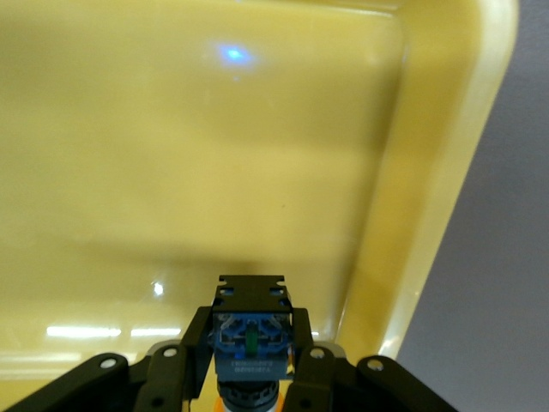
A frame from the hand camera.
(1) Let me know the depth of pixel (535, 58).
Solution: About 140 millimeters.
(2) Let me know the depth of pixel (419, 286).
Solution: About 153 millimeters.
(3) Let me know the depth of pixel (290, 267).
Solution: About 183 millimeters.
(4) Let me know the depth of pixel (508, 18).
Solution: About 108 millimeters.
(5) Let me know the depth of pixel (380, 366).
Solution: About 107 millimeters.
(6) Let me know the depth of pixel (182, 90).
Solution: About 137 millimeters.
